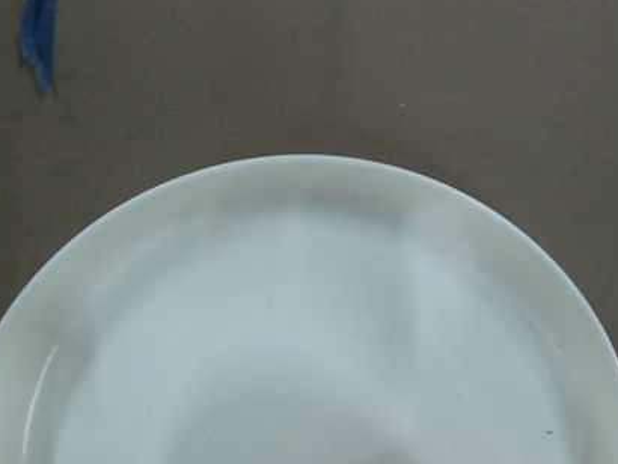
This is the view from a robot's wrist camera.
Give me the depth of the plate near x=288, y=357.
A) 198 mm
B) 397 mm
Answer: A) 198 mm
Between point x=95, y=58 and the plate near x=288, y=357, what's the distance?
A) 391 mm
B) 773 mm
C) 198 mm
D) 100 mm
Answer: D) 100 mm
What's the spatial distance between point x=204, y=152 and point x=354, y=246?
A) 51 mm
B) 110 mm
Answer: A) 51 mm
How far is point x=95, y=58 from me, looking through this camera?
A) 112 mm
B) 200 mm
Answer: B) 200 mm
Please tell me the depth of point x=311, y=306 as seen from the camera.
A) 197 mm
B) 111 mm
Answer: A) 197 mm
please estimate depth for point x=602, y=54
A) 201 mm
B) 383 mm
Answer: A) 201 mm
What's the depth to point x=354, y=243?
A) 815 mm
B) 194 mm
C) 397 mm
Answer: B) 194 mm
